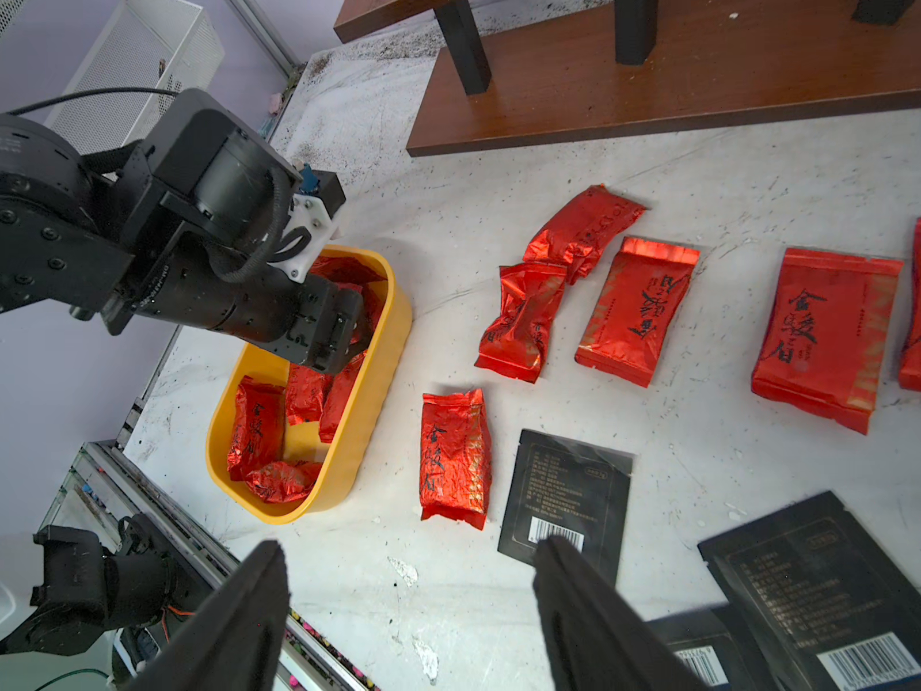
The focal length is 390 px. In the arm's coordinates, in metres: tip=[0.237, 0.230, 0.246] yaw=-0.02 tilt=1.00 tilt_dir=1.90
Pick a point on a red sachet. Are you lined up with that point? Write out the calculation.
Red sachet: pixel (819, 363)
Going straight down, the gripper lands at: (558, 548)
Gap right in the picture ≈ 0.169 m
Gap up in the picture ≈ 0.096 m
Picture right, in the arm's axes = (cos(yaw), sin(yaw)) = (cos(-0.02), sin(-0.02)) = (1.000, -0.020)
Picture up, in the arm's axes = (-sin(yaw), cos(yaw)) = (0.020, 1.000)
Move = gap right × picture right + gap up × picture up = 0.169 × (1.000, -0.020) + 0.096 × (0.020, 1.000) = (0.171, 0.093) m
Goal = tip + move = (0.237, 0.230) + (0.171, 0.093) = (0.408, 0.323) m
Distance to move = √(0.171² + 0.093²) = 0.195 m
Lined up (within 0.02 m)? 0.195 ≥ 0.02, so no
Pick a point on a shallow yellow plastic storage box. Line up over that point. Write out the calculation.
Shallow yellow plastic storage box: pixel (259, 365)
Going straight down, the gripper lands at: (558, 548)
Gap right in the picture ≈ -0.279 m
Gap up in the picture ≈ 0.161 m
Picture right, in the arm's axes = (cos(yaw), sin(yaw)) = (cos(-0.02), sin(-0.02)) = (1.000, -0.020)
Picture up, in the arm's axes = (-sin(yaw), cos(yaw)) = (0.020, 1.000)
Move = gap right × picture right + gap up × picture up = -0.279 × (1.000, -0.020) + 0.161 × (0.020, 1.000) = (-0.276, 0.167) m
Goal = tip + move = (0.237, 0.230) + (-0.276, 0.167) = (-0.039, 0.397) m
Distance to move = √((-0.276)² + 0.167²) = 0.323 m
Lined up before moving (within 0.02 m)? 0.323 ≥ 0.02, so no
